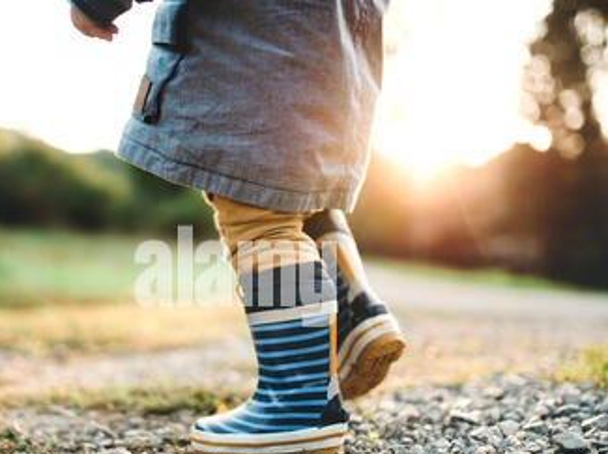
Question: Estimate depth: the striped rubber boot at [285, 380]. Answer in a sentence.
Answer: It's 797 mm away.

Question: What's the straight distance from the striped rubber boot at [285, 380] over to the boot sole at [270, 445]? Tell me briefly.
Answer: Estimated: 71 mm.

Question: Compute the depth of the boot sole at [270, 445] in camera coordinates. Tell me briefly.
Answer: Roughly 789 mm.

